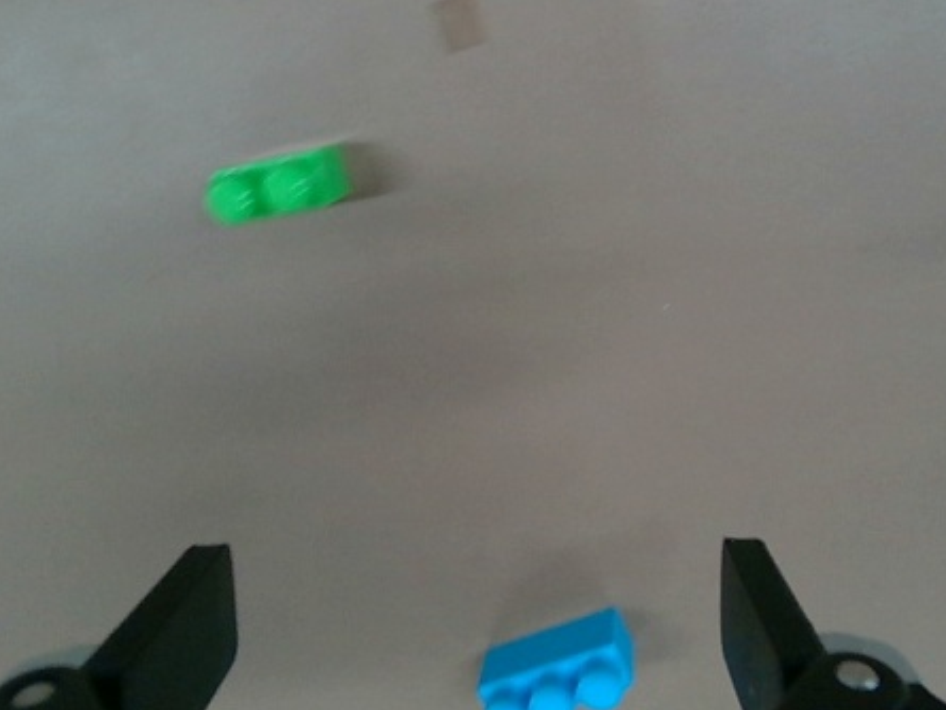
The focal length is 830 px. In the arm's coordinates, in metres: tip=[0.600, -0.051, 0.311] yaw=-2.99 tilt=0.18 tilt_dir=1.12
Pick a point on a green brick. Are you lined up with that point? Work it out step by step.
Green brick: pixel (298, 181)
Where the gripper would land: (574, 219)
Error right in the picture ≈ -0.146 m
Error up in the picture ≈ 0.029 m
Picture right, in the arm's axes = (cos(yaw), sin(yaw)) = (cos(-2.99), sin(-2.99)) = (-0.989, -0.151)
Picture up, in the arm's axes = (-sin(yaw), cos(yaw)) = (0.151, -0.989)
Move = error right · picture right + error up · picture up = -0.146 · (-0.989, -0.151) + 0.029 · (0.151, -0.989) = (0.149, -0.007) m
Goal = tip + move = (0.600, -0.051) + (0.149, -0.007) = (0.749, -0.058) m
Length of the move = √(0.149² + (-0.007)²) = 0.149 m
Lined up (within 0.02 m)? 0.149 ≥ 0.02, so no
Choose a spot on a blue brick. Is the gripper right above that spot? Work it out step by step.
Blue brick: pixel (553, 670)
Where the gripper would land: (574, 219)
Error right in the picture ≈ -0.011 m
Error up in the picture ≈ -0.278 m
Picture right, in the arm's axes = (cos(yaw), sin(yaw)) = (cos(-2.99), sin(-2.99)) = (-0.989, -0.151)
Picture up, in the arm's axes = (-sin(yaw), cos(yaw)) = (0.151, -0.989)
Move = error right · picture right + error up · picture up = -0.011 · (-0.989, -0.151) + (-0.278) · (0.151, -0.989) = (-0.031, 0.277) m
Goal = tip + move = (0.600, -0.051) + (-0.031, 0.277) = (0.569, 0.226) m
Length of the move = √((-0.031)² + 0.277²) = 0.279 m
Lined up (within 0.02 m)? 0.279 ≥ 0.02, so no
